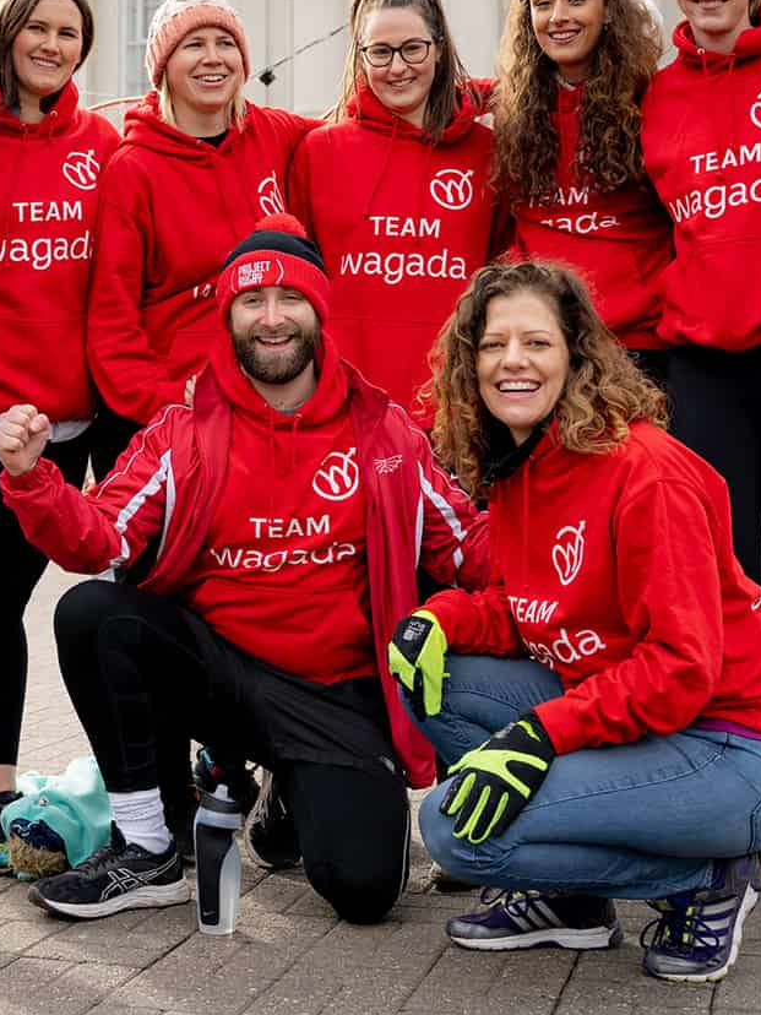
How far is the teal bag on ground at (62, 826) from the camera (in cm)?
419.9
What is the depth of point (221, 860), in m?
3.721
